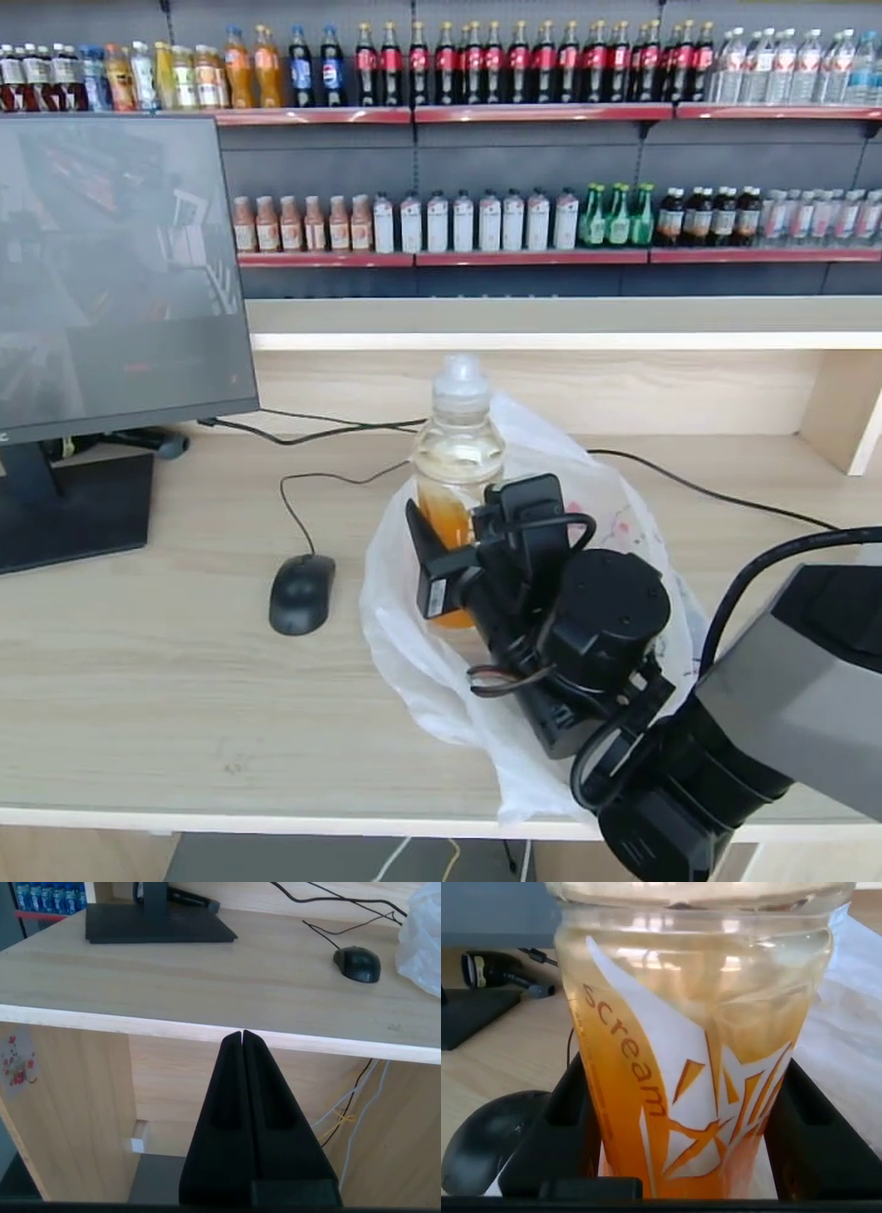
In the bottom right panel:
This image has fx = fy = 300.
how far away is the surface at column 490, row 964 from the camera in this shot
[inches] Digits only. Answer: 19.3
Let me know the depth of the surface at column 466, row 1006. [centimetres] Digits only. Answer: 42.1
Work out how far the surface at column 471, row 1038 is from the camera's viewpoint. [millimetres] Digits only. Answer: 367
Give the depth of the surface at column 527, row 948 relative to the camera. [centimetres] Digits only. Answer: 32.9
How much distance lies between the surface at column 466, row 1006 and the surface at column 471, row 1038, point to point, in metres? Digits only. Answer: 0.084
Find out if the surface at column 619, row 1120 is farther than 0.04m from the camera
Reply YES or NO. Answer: YES
